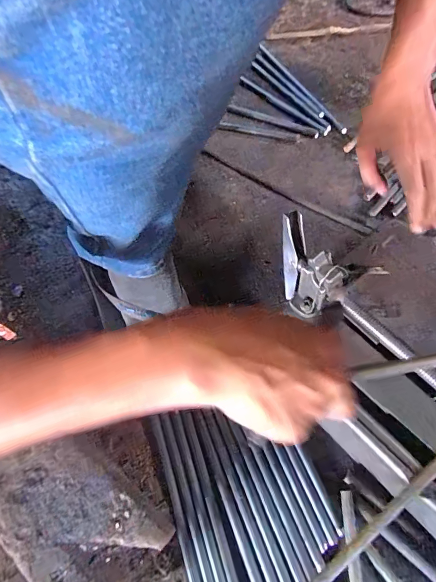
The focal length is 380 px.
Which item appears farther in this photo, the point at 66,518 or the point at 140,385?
the point at 66,518

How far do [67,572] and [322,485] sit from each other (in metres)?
0.278

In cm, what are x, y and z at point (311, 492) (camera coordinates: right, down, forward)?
(10.6, 22.9, 41.8)

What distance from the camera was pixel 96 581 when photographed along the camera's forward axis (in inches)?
14.50

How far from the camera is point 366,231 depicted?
1.908ft

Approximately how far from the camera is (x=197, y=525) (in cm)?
41.7

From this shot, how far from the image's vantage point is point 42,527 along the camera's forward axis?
0.392 metres

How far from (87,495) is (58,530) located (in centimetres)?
4.1

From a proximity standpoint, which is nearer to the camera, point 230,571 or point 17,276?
point 230,571

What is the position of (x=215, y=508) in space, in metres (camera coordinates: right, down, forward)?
(-0.002, 0.248, 0.423)

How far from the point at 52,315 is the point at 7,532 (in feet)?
0.942

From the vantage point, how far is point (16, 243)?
650mm

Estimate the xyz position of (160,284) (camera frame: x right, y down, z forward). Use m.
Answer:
(-0.070, -0.007, 0.481)

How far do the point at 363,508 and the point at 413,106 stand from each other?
424mm

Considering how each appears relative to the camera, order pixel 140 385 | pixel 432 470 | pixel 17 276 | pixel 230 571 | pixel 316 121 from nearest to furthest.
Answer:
pixel 140 385 < pixel 432 470 < pixel 230 571 < pixel 17 276 < pixel 316 121

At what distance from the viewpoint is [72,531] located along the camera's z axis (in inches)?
15.30

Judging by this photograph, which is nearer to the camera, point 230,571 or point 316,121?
point 230,571

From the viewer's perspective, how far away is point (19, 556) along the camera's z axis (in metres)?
0.385

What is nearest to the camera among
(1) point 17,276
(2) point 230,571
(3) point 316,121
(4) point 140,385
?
(4) point 140,385

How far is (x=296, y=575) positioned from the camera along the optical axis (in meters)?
0.382

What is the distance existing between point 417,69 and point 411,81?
1.1cm

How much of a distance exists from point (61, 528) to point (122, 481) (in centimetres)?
7.7

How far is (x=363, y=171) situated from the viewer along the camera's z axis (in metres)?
0.433
